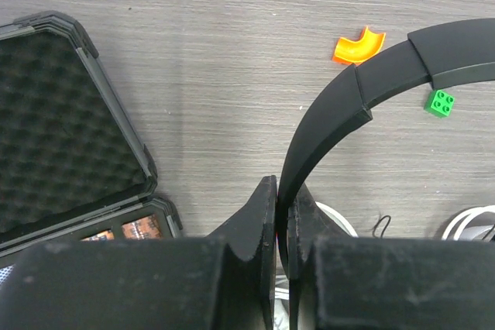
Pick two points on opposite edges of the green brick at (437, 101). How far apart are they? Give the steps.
Actual size: about 3.9 cm
Endpoints: (428, 97), (451, 109)
Size in the image = sqrt((451 - 428)^2 + (109 - 97)^2) = 26 px
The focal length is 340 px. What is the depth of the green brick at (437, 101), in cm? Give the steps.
Distance from the camera = focal length * actual size / size in the image = 340 * 3.9 / 26 = 51.0 cm
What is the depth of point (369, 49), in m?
0.503
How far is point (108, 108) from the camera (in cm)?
32.7
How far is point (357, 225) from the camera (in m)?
0.491
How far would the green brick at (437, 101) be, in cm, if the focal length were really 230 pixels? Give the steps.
Distance from the camera = focal length * actual size / size in the image = 230 * 3.9 / 26 = 34.5 cm
